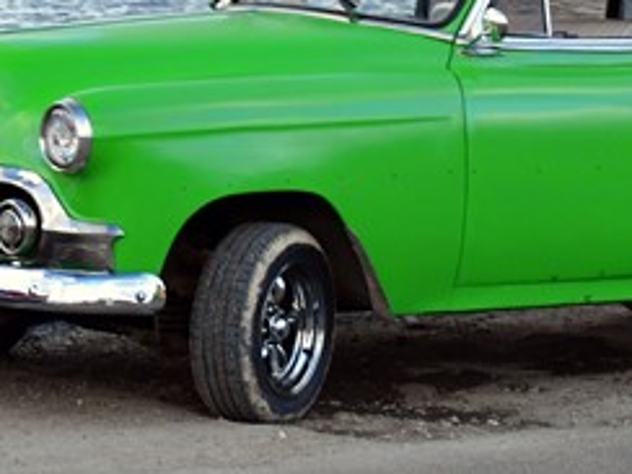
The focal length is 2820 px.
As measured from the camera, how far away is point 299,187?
911 cm

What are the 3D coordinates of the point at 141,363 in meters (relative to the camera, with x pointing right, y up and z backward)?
(-0.64, -0.46, -10.36)

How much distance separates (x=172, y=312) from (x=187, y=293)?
3.1 inches

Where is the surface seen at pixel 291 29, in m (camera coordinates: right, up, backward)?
(-0.08, 0.71, -9.68)

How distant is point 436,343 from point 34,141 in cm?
262

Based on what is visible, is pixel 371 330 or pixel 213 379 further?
pixel 371 330

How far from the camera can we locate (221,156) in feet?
29.3

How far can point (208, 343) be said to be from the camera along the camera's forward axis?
8957 mm

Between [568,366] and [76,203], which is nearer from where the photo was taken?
[76,203]

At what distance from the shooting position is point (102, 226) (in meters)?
8.82

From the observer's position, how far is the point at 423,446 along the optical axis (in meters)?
8.80

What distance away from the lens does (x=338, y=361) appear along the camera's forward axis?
10509mm

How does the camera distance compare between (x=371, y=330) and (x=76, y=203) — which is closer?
(x=76, y=203)

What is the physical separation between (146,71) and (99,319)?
86 cm

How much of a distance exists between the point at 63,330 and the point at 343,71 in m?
2.33

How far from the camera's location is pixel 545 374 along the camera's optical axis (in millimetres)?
10316

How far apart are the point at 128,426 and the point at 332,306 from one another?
2.59ft

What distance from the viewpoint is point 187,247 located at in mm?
9297

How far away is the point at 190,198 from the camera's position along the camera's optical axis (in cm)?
892

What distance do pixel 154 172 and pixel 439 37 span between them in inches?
51.6

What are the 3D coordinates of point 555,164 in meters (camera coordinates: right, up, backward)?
(0.82, 0.25, -9.68)
